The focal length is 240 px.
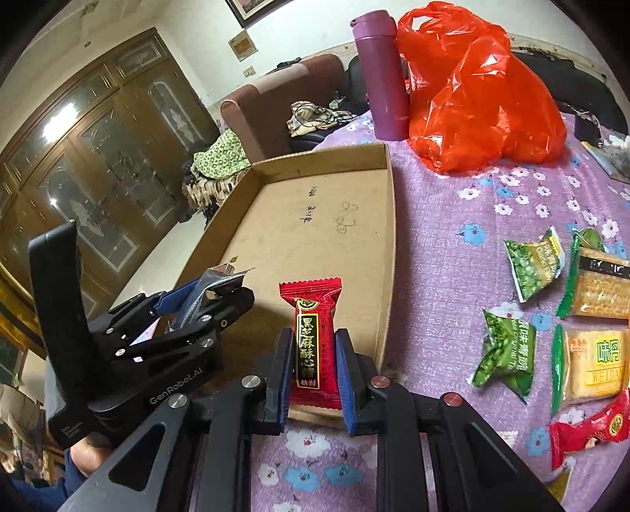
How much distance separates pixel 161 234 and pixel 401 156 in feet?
10.077

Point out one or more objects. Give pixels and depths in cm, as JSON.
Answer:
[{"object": "purple flowered tablecloth", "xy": [453, 205], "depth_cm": 21.0}, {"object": "foil bag", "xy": [214, 282], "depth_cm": 16.1}, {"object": "red candy packet", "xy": [312, 335], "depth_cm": 11.3}]

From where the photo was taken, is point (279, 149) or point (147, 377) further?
point (279, 149)

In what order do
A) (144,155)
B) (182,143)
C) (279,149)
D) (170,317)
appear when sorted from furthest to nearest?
1. (182,143)
2. (144,155)
3. (279,149)
4. (170,317)

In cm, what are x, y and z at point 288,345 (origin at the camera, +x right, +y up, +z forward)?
(-1.0, -3.3, 10.4)

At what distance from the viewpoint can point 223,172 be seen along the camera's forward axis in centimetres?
165.3

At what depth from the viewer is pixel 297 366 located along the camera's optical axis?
0.107 metres

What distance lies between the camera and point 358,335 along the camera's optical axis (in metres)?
0.168

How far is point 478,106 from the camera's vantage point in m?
0.174

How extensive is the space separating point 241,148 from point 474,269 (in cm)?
183.7

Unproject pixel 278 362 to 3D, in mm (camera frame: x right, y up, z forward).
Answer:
(-13, -36, 91)

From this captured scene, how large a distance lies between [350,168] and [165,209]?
3.000m

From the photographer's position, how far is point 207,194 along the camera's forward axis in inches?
77.60

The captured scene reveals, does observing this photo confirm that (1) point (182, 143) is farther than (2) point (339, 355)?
Yes

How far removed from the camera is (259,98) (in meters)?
1.013

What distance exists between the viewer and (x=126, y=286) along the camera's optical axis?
233.3cm

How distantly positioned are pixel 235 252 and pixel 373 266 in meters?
0.165

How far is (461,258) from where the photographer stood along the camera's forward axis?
17.4 centimetres
